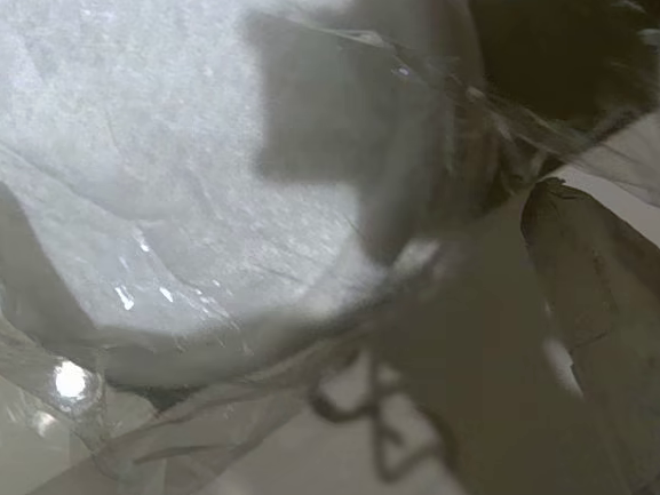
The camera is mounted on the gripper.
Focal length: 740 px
How far is the spot at pixel column 0, row 476 from me, looking through this camera?
A. 29 in
B. 16 in
B
Could you tell me how far apart the spot at pixel column 404, row 350 and the spot at pixel column 461, row 440 really are?
A. 23 in
B. 10 in
C. 2 in
D. 5 in
C
If I'm looking through this camera, how far away is the spot at pixel column 551, row 378?
A. 14 in
B. 3 in
C. 7 in
A
